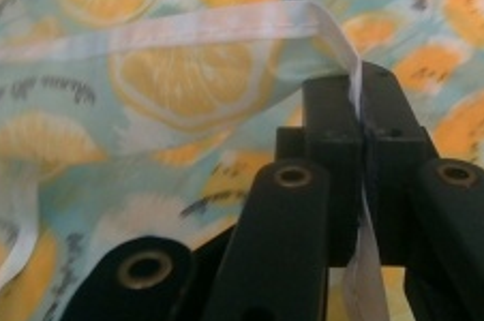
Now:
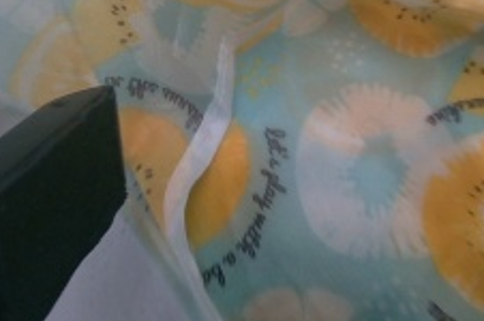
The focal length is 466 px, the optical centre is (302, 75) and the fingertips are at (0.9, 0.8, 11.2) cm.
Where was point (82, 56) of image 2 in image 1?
out of view
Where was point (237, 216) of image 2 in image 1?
[39, 306]
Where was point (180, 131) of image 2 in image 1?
[1, 246]
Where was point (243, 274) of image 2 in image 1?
out of view
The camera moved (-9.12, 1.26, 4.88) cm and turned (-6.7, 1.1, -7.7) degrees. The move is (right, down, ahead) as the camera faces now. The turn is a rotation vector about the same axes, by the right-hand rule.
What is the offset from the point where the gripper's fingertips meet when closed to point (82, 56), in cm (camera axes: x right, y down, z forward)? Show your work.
In image 1: out of view, so can't triangulate
Depth ≈ 14.3 cm
Right of the camera = (x - centre x) · depth / focal length = (82 - 302) · 14.3 / 466 = -6.8 cm
Down from the camera = (y - centre y) · depth / focal length = (56 - 75) · 14.3 / 466 = -0.6 cm
From the fingertips = (right, down, depth) - fingertips = (-6.8, -0.6, 14.3) - (0.9, 0.8, 11.2) = (-7.7, -1.4, 3.1) cm
Between the fingers? no
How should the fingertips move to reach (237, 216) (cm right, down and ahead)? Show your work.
In image 1: (39, 306)
Lens distortion: small
Corrected for the turn = (39, 306) rotated by (6.7, -1.1, 7.7) degrees = (15, 208)
Parallax in x = 15 - 237 = -222 px
Pixels from centre = 15 - 302 = -287 px
Depth = (focal length · move right - pixels from centre · move ahead) / parallax = (466 · (-9.12) - (-287) · 4.88) / (-222) = (-4249.92 - (-1400.56)) / (-222) = -2849.36 / (-222) = 12.8 cm
Right of the camera = (x - centre x) · depth / focal length = (237 - 302) · 12.8 / 466 = -1.8 cm
Down from the camera = (y - centre y) · depth / focal length = (216 - 75) · 12.8 / 466 = 3.9 cm
From the fingertips = (right, down, depth) - fingertips = (-1.8, 3.9, 12.8) - (0.9, 0.8, 11.2) = (-2.7, 3.1, 1.6) cm
Between the fingers? no
